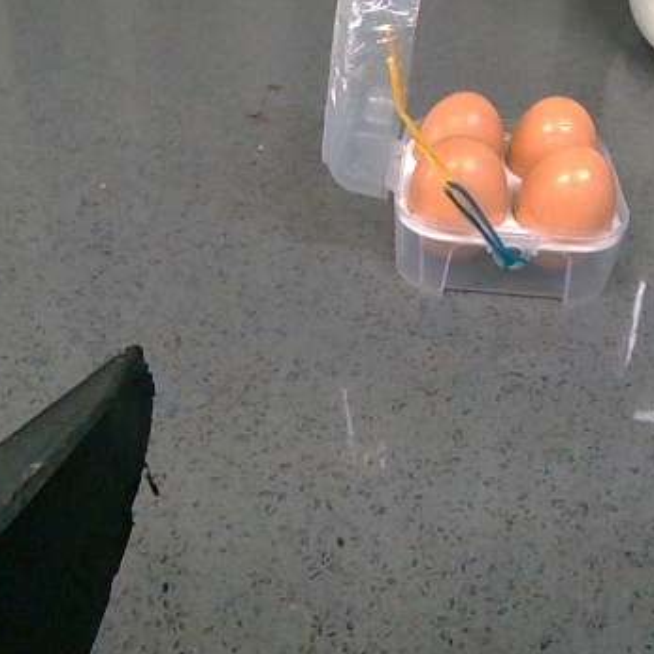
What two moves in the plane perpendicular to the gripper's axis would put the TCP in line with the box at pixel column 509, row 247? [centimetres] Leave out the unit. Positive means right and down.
[3.9, 9.3]
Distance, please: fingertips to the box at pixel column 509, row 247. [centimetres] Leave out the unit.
20.6
